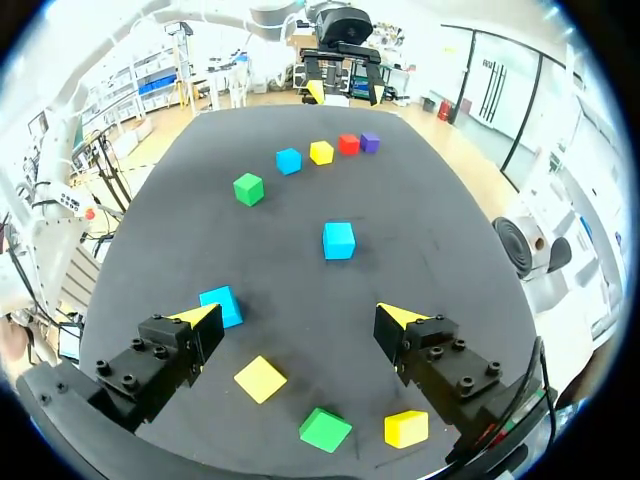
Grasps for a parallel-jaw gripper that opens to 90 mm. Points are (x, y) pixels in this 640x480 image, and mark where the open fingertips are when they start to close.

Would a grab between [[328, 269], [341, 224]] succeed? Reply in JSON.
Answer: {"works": true}

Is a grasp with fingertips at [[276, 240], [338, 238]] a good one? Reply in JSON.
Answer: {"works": false, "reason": "finger_hits_object"}

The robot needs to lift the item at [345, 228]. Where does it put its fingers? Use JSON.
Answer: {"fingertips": [[314, 246], [357, 245]]}

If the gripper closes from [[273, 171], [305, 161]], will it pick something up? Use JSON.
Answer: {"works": true}

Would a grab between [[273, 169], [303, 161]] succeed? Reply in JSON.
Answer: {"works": true}

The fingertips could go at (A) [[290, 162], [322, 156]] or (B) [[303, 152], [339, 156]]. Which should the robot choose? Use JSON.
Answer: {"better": "B", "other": "finger_hits_object"}

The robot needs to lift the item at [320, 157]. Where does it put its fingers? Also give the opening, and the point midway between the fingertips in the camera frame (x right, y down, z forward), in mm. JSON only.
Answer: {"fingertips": [[308, 148], [338, 163]], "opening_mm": 71, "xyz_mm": [31, -140, 367]}

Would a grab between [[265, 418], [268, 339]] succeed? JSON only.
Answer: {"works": true}

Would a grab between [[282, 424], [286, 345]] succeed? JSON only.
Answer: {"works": false, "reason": "slips"}

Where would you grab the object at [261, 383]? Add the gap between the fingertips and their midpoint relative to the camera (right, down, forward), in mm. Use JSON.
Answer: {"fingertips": [[243, 358], [285, 399]], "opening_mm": 53, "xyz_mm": [-36, 128, 148]}

